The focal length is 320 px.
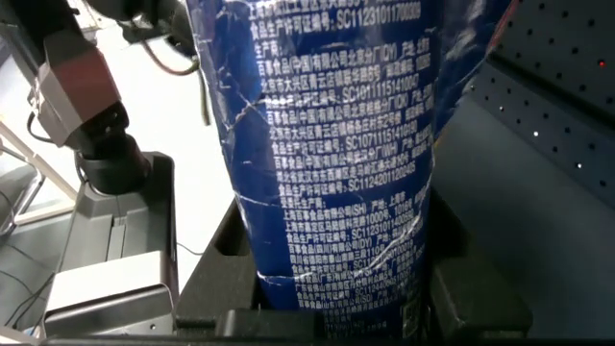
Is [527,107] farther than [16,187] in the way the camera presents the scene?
No

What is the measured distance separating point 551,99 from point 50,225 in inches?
76.69

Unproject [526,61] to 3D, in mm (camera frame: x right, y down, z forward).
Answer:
(231, -115, 331)

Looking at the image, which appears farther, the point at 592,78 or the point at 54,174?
the point at 54,174

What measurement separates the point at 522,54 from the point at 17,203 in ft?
7.15

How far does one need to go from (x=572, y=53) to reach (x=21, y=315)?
177.4 centimetres

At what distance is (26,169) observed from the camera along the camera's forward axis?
5.956 ft

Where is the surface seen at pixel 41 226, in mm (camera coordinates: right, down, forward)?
(-1289, 270, 1526)

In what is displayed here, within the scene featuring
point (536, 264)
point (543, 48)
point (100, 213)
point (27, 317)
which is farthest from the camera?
point (27, 317)

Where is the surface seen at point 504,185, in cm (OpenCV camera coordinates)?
(18.7, 1.4, 29.7)

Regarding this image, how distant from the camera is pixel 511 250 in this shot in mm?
255

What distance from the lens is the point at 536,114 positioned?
31.9cm

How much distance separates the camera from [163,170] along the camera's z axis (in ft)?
1.63

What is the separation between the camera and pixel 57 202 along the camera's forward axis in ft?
5.26

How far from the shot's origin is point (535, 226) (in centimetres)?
26.7

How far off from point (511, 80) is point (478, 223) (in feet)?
0.57

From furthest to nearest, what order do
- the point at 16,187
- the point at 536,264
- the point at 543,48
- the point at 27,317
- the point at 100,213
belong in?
1. the point at 16,187
2. the point at 27,317
3. the point at 100,213
4. the point at 543,48
5. the point at 536,264

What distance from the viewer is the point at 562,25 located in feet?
0.95

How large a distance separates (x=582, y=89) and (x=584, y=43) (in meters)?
0.04

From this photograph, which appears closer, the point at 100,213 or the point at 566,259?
the point at 566,259

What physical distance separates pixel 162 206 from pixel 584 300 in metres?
0.46

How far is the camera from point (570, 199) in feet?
0.93

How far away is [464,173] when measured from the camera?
0.31m
